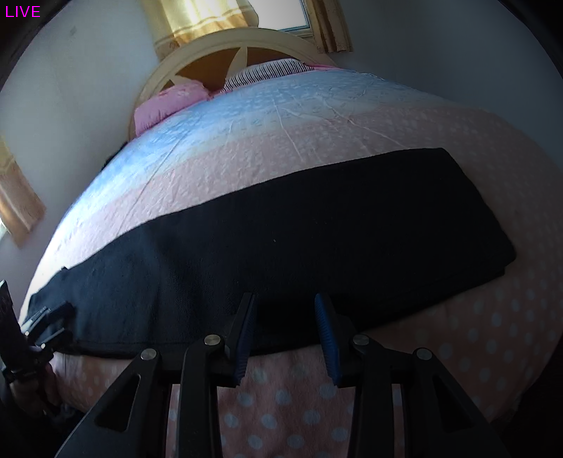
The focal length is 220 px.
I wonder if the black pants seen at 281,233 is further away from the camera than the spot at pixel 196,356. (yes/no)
Yes.
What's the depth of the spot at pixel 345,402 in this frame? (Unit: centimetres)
9.1
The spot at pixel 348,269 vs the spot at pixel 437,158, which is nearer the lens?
spot at pixel 348,269
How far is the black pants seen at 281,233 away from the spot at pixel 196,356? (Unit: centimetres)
10.3
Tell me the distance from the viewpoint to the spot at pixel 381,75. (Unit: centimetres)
137.9
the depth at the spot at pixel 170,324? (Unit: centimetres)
13.1
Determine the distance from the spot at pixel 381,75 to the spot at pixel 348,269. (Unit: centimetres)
215.7
